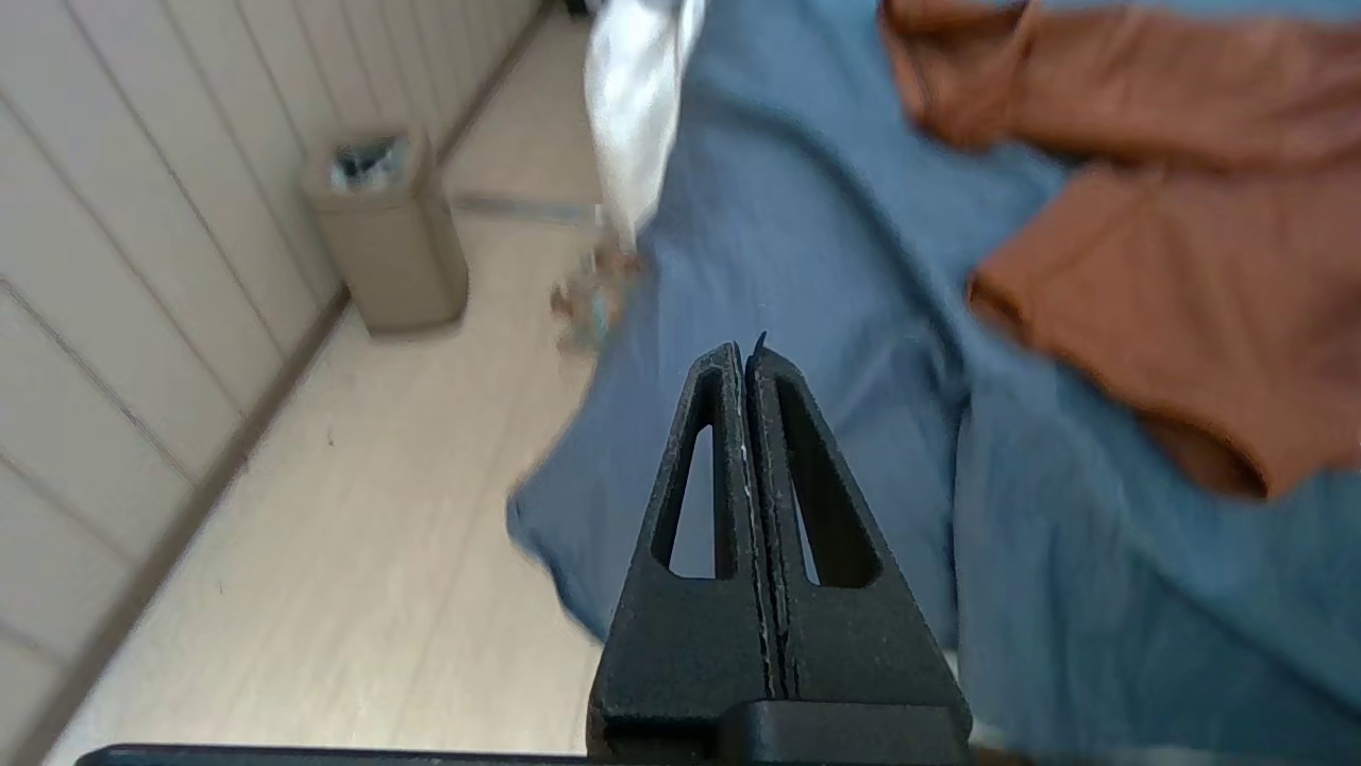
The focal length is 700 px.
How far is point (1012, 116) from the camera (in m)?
0.445
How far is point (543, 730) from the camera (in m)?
0.775
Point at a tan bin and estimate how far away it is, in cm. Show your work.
Location: (385, 225)
Endpoints: (356, 133), (415, 329)
Apparent size = √((415 − 356)² + (329 − 133)²) = 205 px
True size ≈ 31.0 cm
Distance from the camera = focal length × true size / apparent size = 700 × 31.0 / 205 = 105.9 cm
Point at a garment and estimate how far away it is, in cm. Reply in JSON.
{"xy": [1174, 280], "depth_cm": 34.3}
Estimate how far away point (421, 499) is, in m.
0.961
